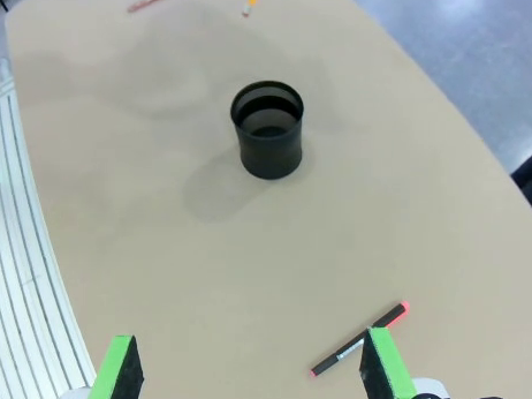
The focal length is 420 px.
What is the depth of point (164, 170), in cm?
55.6
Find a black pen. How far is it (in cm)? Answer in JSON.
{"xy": [401, 310], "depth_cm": 44.8}
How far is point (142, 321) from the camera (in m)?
0.48
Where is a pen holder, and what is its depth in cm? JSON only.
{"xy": [265, 108], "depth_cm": 51.2}
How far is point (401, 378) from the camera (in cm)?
10.3
